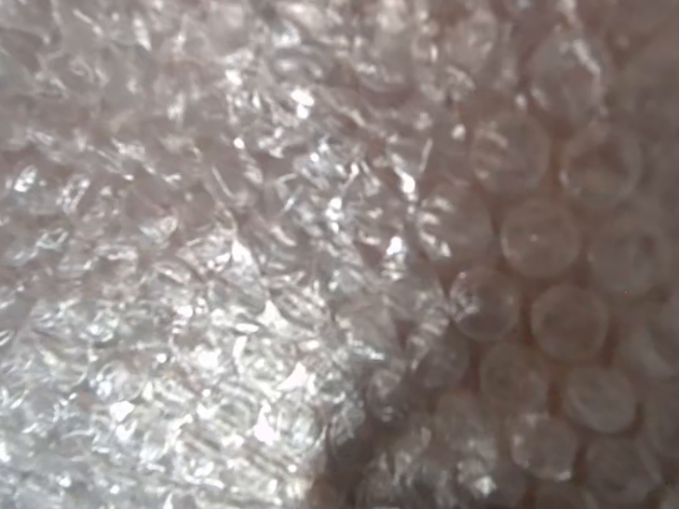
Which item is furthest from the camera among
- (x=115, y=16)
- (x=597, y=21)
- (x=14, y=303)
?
(x=14, y=303)

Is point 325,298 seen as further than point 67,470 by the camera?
No

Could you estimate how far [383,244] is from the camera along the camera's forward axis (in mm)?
86

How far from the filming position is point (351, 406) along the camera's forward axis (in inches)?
3.71

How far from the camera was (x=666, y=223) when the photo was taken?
74 mm

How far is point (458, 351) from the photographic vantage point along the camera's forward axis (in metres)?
0.086

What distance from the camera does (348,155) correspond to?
85 millimetres

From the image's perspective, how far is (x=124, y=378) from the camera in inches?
4.32

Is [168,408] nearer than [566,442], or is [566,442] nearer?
[566,442]

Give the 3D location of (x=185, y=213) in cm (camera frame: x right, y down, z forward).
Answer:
(-2.3, -0.6, 9.7)

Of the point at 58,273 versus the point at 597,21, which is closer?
the point at 597,21

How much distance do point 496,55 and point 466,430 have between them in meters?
0.048

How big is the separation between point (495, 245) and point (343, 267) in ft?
0.071

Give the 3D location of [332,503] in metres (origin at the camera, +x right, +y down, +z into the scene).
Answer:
(-0.001, 0.035, 0.100)

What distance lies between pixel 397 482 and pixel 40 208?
70mm

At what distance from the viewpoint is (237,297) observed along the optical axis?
9.7cm

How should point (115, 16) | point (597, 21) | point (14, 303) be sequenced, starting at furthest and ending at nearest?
point (14, 303) → point (115, 16) → point (597, 21)

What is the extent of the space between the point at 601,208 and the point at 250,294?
51 millimetres

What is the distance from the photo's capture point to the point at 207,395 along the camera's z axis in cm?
10.4

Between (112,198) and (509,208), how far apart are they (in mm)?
61

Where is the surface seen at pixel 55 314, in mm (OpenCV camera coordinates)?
(-47, 9, 112)

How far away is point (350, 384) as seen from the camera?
93mm

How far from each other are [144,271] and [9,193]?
0.088ft
